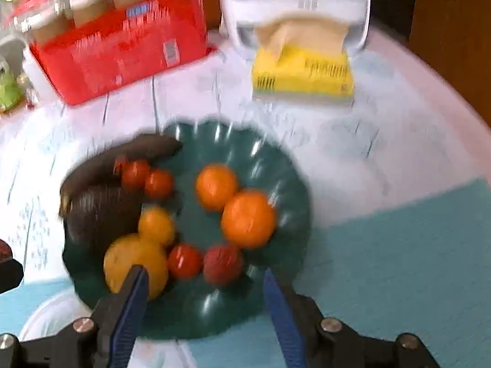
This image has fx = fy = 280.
camera depth of the yellow tissue pack at x=299, y=58 ... 30.9 cm
required jaw opening for the tangerine at x=249, y=216 ... 4.4 cm
the tangerine at x=249, y=216 / the yellow tissue pack at x=299, y=58 distance ... 22.9 cm
